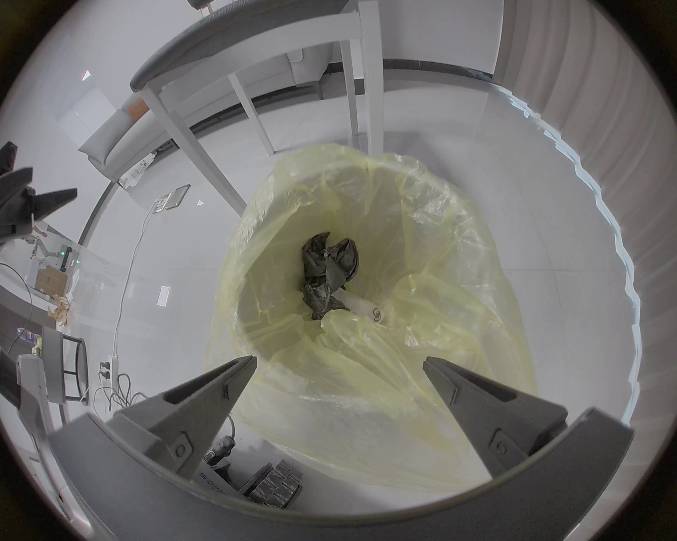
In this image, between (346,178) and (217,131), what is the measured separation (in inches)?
54.87

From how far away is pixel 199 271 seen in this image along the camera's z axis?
472 mm

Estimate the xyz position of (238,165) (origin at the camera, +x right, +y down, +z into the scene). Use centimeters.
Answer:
(-41.5, -44.0, 64.4)

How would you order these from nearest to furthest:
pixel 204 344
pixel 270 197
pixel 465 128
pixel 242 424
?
1. pixel 270 197
2. pixel 242 424
3. pixel 204 344
4. pixel 465 128

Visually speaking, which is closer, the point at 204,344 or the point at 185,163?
the point at 204,344

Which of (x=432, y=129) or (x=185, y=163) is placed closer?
(x=432, y=129)

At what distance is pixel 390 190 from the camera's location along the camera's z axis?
0.579 feet

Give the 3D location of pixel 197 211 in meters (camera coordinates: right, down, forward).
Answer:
(-0.545, -0.232, 0.585)

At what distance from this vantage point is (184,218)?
0.587 metres

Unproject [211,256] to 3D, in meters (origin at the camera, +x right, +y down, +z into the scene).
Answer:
(-0.379, -0.044, 0.483)

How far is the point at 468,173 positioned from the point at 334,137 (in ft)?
1.601

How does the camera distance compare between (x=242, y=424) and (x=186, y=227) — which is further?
(x=186, y=227)

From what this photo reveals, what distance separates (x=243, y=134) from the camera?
77.6 centimetres

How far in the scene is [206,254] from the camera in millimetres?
490

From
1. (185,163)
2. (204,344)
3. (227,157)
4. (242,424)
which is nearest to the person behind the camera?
(242,424)

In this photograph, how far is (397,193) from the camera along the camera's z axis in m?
0.175

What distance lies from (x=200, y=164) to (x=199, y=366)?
0.468 m

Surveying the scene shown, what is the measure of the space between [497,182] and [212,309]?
2.972 feet

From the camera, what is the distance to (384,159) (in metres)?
0.163

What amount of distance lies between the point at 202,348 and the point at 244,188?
52.4cm

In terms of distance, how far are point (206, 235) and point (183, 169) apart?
0.714 meters

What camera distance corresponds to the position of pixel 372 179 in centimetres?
17.3

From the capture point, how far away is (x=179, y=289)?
1.521ft
